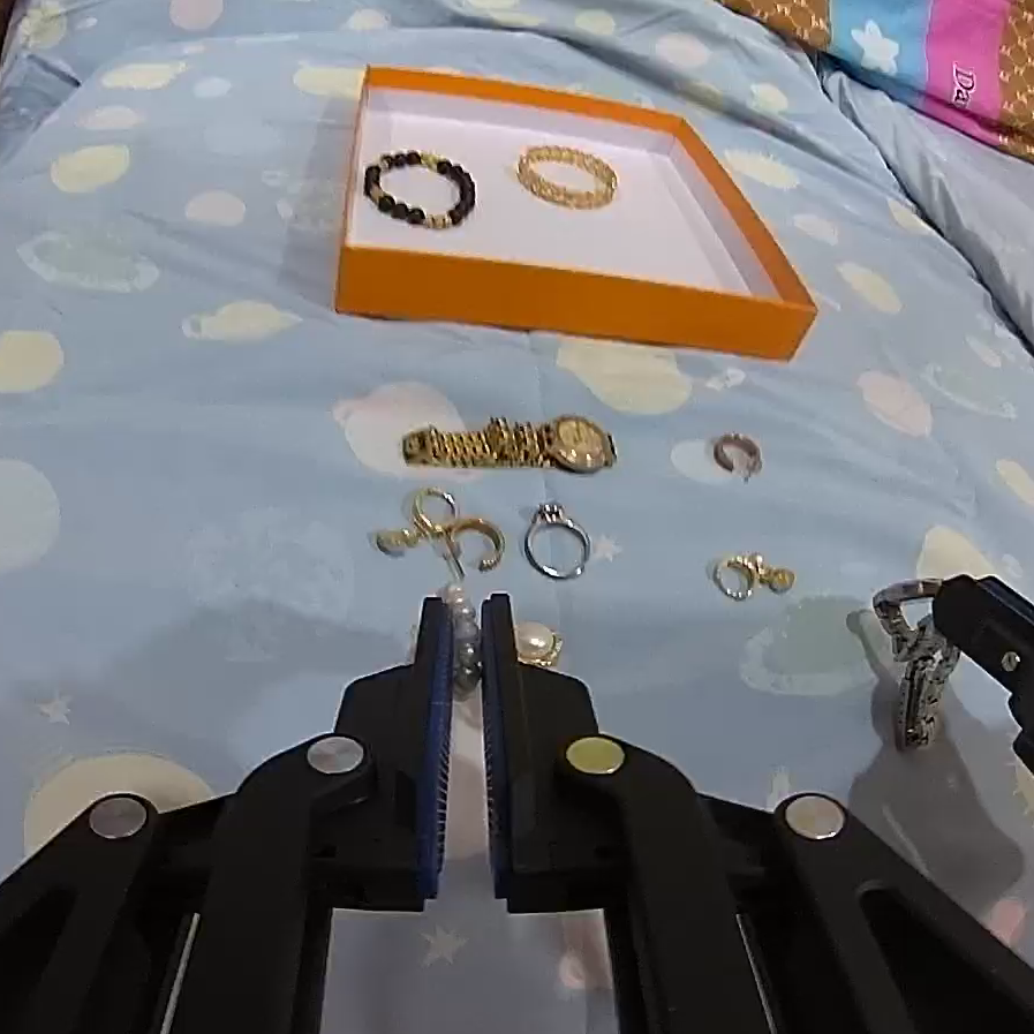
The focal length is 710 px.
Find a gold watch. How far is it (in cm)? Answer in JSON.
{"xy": [570, 440], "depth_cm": 24.1}
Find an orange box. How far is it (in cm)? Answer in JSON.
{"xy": [672, 223], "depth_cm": 37.0}
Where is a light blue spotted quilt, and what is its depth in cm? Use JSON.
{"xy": [58, 550], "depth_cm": 18.2}
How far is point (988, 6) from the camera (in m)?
0.543
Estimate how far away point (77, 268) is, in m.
0.264
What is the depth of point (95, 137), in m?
0.339
